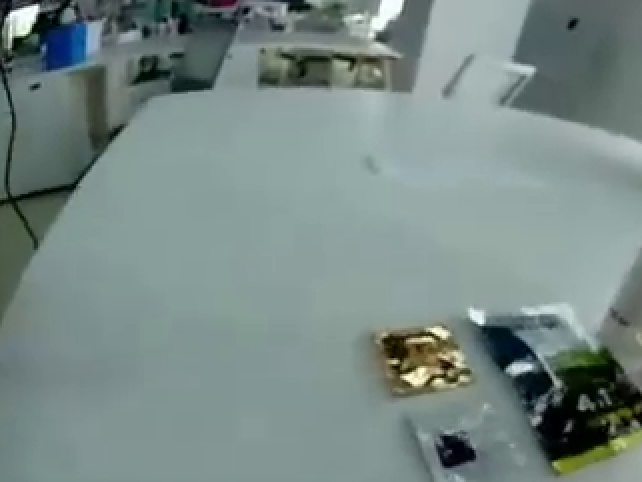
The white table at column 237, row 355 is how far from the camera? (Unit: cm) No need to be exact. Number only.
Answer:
30
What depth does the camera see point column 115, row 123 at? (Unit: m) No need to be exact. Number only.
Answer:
2.65
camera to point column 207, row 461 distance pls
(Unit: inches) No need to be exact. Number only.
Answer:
9
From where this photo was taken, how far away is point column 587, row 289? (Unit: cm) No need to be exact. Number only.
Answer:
38
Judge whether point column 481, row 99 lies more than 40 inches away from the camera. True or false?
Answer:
true
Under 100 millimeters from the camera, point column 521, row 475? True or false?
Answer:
false
